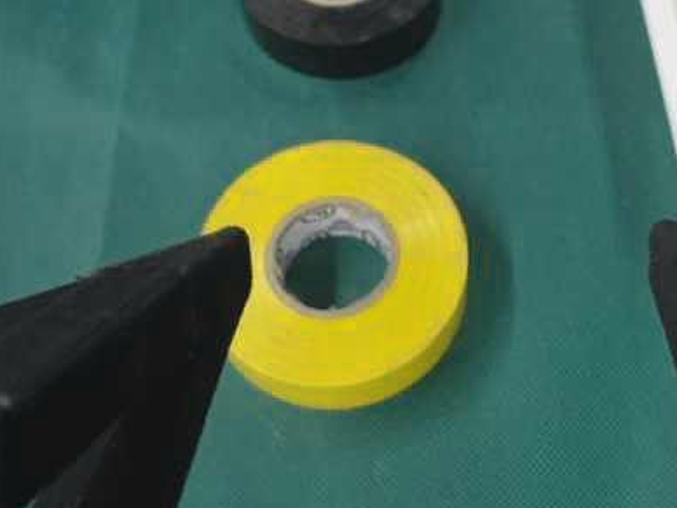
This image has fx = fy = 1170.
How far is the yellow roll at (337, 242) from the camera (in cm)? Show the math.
True span ≈ 7.8 cm
Edge pixels: (318, 142), (370, 406)
Span in pixels = √((370 - 318)² + (406 - 142)²) = 269 px
Depth = focal length · true span / span in pixels = 1170 · 7.8 / 269 = 33.9 cm
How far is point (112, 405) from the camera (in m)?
0.120
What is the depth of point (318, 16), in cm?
36.8
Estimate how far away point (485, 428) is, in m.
0.323
